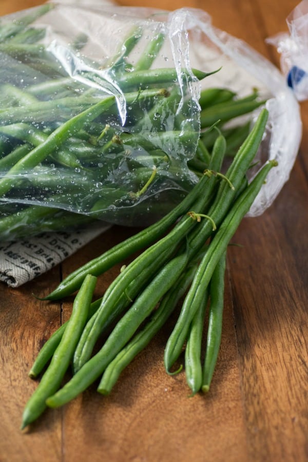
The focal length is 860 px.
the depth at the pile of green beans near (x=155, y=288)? The pile of green beans near (x=155, y=288) lies at roughly 16.8 inches from the camera.
